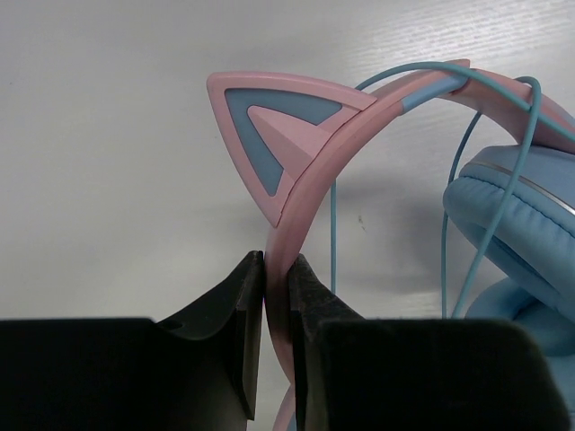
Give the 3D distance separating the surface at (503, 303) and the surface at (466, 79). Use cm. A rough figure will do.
About 11 centimeters
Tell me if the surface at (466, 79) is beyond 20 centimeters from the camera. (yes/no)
No
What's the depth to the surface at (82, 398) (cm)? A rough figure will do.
About 3 centimeters
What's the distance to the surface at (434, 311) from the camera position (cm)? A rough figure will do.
About 27 centimeters
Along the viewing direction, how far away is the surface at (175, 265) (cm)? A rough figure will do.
About 30 centimeters
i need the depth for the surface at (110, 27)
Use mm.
About 278 millimeters
